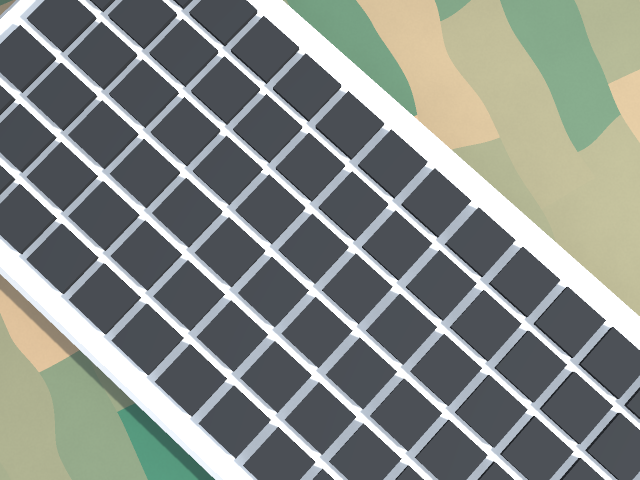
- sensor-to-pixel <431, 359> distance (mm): 312
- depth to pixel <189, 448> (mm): 311
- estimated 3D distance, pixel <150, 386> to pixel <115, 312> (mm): 26
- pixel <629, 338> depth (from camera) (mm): 316
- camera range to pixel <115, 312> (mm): 314
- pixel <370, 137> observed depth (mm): 322
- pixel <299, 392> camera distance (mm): 313
